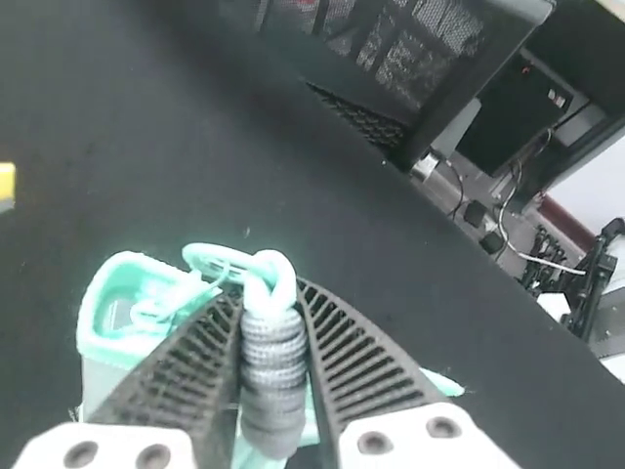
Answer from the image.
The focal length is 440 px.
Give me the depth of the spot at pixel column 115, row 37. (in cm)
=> Roughly 44.8cm.
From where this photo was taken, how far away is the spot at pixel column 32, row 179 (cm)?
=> Approximately 34.3cm.
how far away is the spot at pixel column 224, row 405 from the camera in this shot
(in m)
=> 0.094m.
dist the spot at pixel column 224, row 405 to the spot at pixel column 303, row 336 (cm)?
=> About 2.8cm, straight-line.
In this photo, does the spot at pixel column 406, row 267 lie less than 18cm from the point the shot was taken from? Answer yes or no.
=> no
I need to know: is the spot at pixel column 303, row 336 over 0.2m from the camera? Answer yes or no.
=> no
